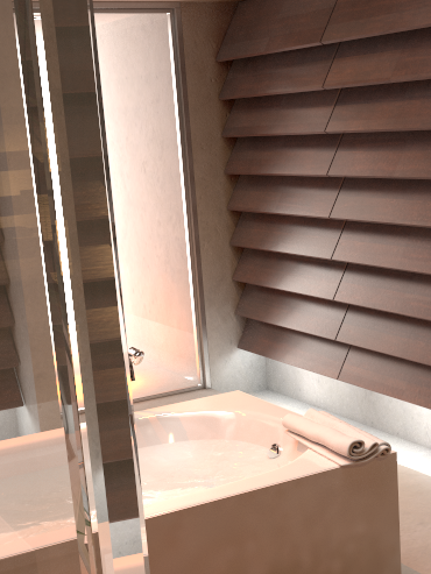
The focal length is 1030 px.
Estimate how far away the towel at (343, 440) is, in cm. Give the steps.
Endpoints: (285, 414), (372, 457)
True size ≈ 27.5 cm
Size in the image = √((372 - 285)² + (457 - 414)²) = 97 px
Depth = focal length · true size / size in the image = 1030 · 27.5 / 97 = 292.0 cm
